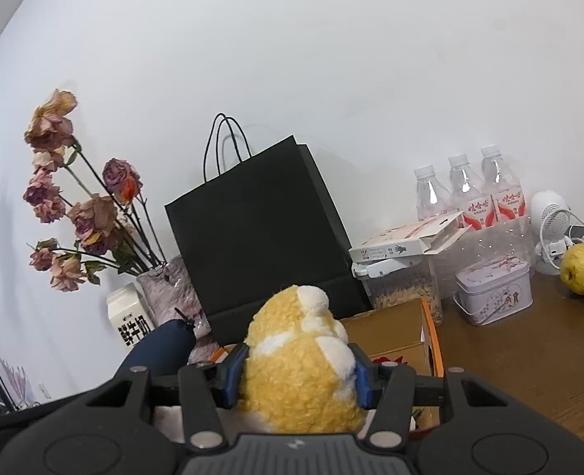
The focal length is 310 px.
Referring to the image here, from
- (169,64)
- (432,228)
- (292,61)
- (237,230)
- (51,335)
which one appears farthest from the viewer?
(51,335)

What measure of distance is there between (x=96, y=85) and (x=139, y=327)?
2.076 feet

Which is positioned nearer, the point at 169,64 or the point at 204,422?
the point at 204,422

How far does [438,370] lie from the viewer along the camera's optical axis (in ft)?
0.703

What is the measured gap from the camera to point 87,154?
65.0 cm

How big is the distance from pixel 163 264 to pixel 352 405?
1.535 ft

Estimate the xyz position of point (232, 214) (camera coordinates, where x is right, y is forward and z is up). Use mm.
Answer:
(-88, 450, 35)

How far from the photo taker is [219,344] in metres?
0.494

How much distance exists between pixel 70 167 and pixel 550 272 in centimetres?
111.6

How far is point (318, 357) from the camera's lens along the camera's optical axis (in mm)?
99

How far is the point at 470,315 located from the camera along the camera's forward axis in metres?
0.363

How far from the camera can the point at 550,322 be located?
0.272 meters

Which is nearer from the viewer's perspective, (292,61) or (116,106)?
(292,61)

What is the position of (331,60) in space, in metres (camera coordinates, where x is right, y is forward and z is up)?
(0.066, 0.473, 0.316)

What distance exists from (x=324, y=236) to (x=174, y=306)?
287mm

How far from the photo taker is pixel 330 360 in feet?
0.323

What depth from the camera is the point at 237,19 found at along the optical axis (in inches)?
19.56

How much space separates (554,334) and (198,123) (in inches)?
26.55

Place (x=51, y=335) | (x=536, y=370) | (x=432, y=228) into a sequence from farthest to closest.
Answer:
(x=51, y=335) > (x=432, y=228) > (x=536, y=370)

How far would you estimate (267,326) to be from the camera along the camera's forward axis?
12.8 centimetres

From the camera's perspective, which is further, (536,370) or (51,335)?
(51,335)

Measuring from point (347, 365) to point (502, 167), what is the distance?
0.467 metres

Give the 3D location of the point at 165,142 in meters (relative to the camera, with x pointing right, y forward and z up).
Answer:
(-0.265, 0.585, 0.206)
